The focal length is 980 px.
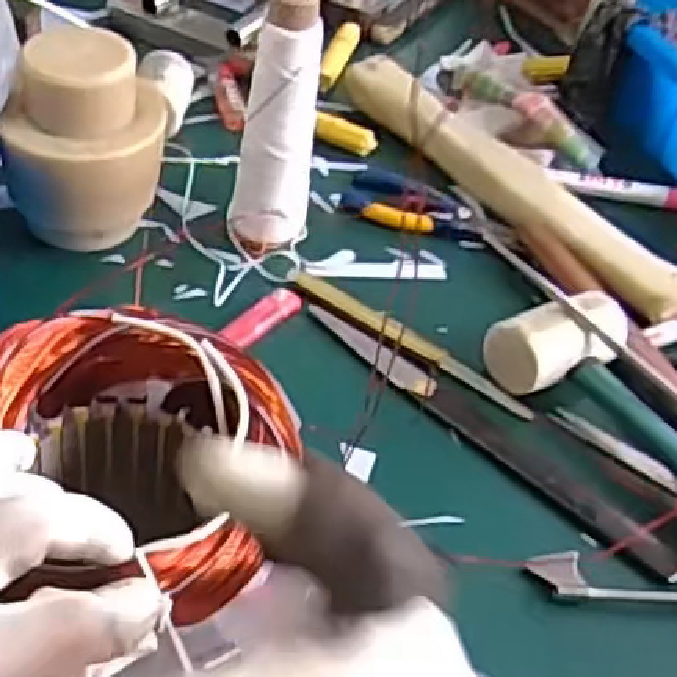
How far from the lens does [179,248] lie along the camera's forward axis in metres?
0.699

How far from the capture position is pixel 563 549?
56.0 cm

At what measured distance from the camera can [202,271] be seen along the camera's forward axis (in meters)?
0.683

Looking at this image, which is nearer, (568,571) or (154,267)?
(568,571)

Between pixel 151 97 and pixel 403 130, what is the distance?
253 millimetres

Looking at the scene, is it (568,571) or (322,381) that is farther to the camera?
(322,381)

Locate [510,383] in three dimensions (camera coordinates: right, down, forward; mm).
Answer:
(103, 30, 631)

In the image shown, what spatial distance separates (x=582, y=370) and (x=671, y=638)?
0.591 feet

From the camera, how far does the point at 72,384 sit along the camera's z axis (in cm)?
37.2

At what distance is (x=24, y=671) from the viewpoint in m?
0.242

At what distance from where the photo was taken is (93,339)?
362 mm

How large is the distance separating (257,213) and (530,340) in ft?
0.682

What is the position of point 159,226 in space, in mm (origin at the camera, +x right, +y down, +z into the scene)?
(-131, -80, 708)

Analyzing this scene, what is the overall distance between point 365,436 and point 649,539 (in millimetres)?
166

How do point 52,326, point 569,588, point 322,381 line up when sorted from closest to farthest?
point 52,326 < point 569,588 < point 322,381

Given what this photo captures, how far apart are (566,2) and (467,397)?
53.3 centimetres

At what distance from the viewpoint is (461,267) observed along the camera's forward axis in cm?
72.9

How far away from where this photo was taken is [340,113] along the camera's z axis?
33.75 inches

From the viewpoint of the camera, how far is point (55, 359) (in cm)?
35.9

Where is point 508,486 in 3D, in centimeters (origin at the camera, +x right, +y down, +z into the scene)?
(9.6, 8.8, 58.8)

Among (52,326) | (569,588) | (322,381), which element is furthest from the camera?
(322,381)

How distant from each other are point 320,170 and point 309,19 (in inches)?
6.97
